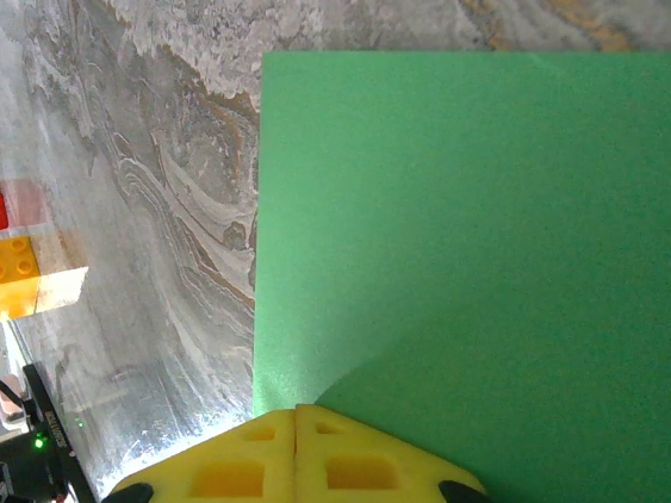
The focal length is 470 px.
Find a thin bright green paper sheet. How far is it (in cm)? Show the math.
Pixel: (463, 293)
Edge pixels: (462, 54), (462, 465)
Apparent size = 465 - 54 = 411 px
Real size ≈ 5.6 cm
Depth = focal length · real size / apparent size = 470 · 5.6 / 411 = 6.4 cm
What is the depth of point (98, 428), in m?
0.269
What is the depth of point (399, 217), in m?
0.066
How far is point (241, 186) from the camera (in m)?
0.099
